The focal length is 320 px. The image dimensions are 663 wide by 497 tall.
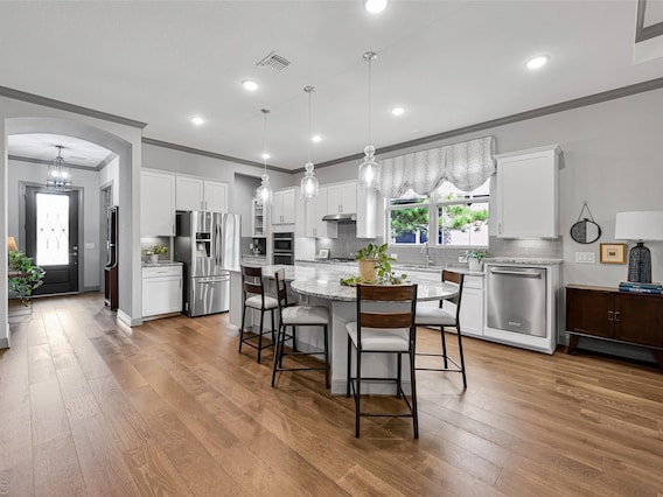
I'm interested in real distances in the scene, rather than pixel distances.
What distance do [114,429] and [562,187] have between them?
5024 millimetres

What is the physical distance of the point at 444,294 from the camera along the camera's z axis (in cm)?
243

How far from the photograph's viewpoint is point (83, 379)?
2774 millimetres

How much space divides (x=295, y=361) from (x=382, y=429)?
1.37 metres

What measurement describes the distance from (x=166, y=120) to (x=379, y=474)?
15.5 feet

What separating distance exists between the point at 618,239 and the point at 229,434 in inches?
166

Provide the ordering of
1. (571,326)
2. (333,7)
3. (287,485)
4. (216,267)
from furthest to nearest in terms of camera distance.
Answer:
(216,267), (571,326), (333,7), (287,485)

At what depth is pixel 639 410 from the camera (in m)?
2.54

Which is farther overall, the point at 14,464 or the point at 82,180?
the point at 82,180

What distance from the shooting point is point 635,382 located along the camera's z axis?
120 inches

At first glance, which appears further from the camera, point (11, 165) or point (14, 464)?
point (11, 165)

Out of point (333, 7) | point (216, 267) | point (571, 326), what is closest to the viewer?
point (333, 7)

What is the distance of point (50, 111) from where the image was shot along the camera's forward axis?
3.67 metres

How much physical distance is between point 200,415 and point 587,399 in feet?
9.90

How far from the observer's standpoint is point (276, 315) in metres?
3.79

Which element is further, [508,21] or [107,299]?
[107,299]

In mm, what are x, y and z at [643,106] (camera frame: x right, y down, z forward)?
(3280, -1496, 3563)

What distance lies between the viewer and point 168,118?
429 cm

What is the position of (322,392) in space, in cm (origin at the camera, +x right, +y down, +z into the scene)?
(-8, 120, 268)

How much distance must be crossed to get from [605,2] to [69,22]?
3.89 m

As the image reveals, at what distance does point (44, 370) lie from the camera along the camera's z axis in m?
2.94

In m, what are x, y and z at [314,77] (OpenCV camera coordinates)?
(-0.18, -1.72, 3.24)

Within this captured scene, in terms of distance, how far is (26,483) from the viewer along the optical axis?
1.59 m
